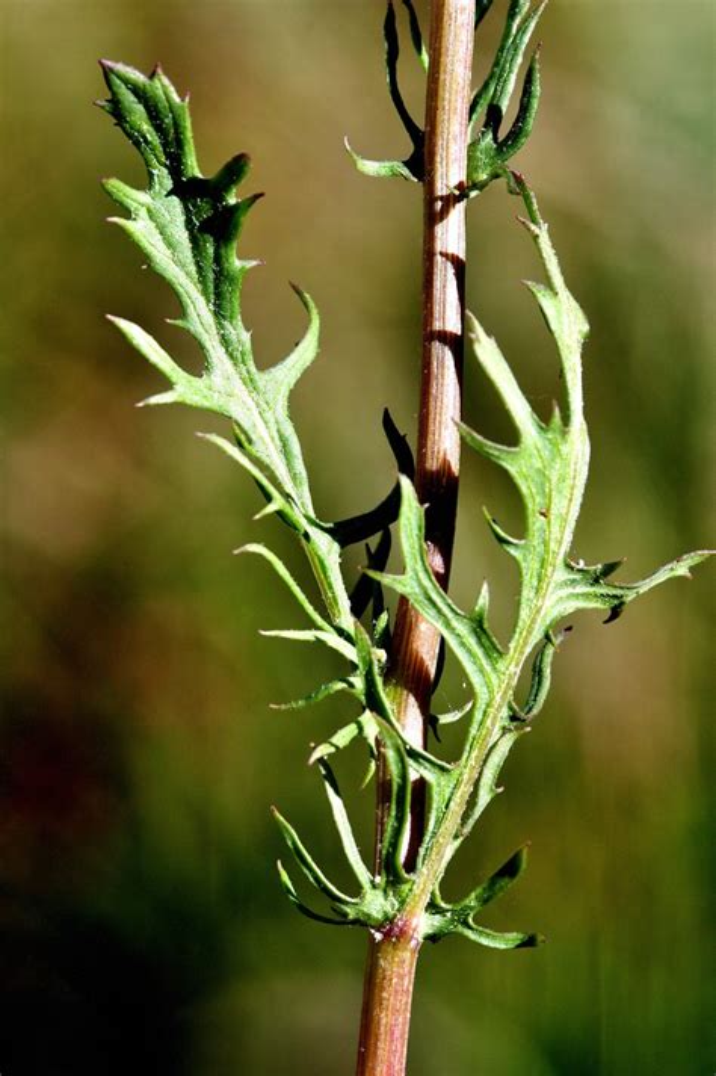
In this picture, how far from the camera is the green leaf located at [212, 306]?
12.1 cm

